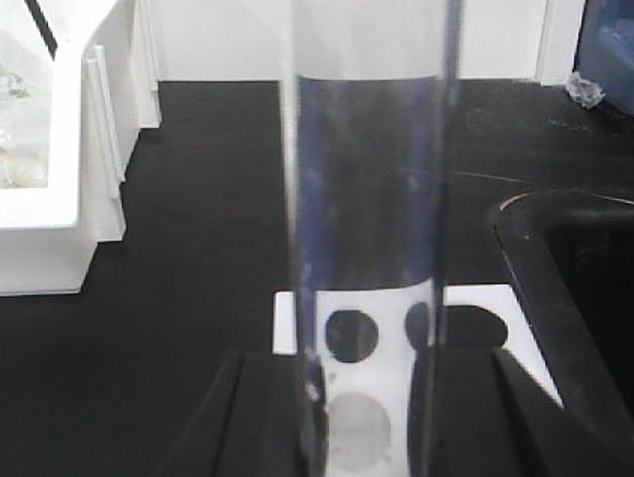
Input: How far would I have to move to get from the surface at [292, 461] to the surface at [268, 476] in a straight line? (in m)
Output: Approximately 0.005m
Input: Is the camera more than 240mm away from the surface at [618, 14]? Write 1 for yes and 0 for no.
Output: 1
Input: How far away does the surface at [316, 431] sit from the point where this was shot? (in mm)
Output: Approximately 100mm
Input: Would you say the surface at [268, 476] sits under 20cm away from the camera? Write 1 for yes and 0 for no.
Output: 1
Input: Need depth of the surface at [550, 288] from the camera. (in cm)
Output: Approximately 36.4cm
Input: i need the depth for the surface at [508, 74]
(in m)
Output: Approximately 0.592m
